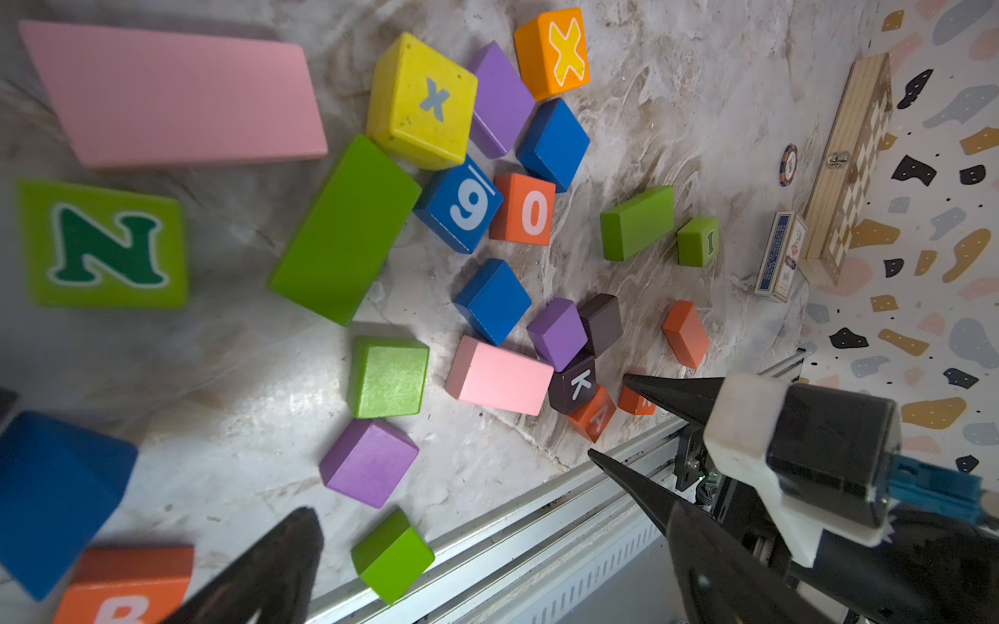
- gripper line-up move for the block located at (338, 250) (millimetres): left 57, then up 52
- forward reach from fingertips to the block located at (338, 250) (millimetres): 62
